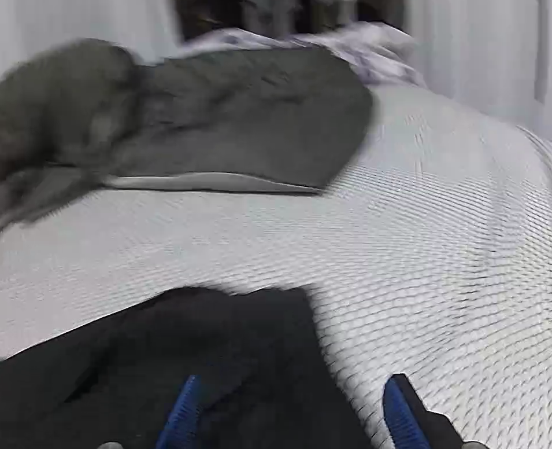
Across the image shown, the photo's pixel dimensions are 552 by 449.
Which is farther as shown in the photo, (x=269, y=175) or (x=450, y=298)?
(x=269, y=175)

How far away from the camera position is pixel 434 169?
410mm

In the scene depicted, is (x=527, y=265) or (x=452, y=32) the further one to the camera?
(x=452, y=32)

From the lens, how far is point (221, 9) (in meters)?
2.712

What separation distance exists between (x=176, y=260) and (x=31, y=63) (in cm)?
71.6

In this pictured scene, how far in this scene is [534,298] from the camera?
21.5 cm

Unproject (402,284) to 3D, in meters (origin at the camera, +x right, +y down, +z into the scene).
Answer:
(0.095, 0.043, 0.255)

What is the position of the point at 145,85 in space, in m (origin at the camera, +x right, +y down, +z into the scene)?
(-0.279, -0.309, 0.697)

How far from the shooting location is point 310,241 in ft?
1.066

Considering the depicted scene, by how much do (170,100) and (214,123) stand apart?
6.89 inches

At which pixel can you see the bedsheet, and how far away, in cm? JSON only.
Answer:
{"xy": [507, 299], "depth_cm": 22.1}

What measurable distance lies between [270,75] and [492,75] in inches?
52.67

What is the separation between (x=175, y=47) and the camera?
140.0 centimetres

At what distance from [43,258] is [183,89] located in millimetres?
484

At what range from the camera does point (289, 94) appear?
0.719m

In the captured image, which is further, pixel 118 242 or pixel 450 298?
pixel 118 242

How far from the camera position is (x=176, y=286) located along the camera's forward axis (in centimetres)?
30.3

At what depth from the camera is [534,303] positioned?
211mm
